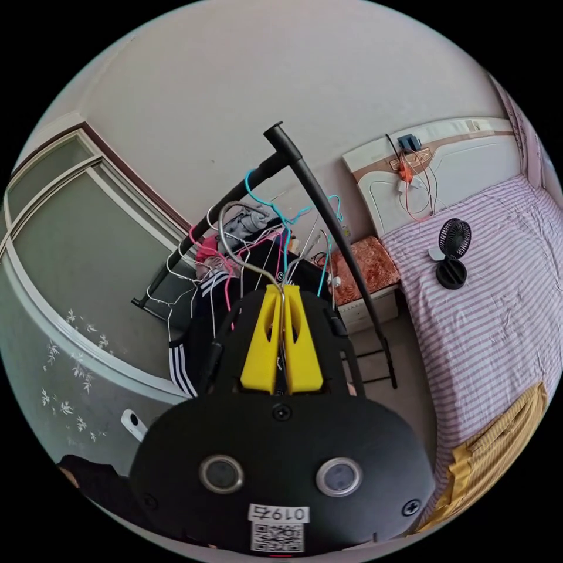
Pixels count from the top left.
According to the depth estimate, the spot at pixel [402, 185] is 60.3 cm from the camera.
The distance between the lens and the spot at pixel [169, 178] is 72.6 cm.
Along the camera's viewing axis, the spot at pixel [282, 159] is 18.0 cm out.
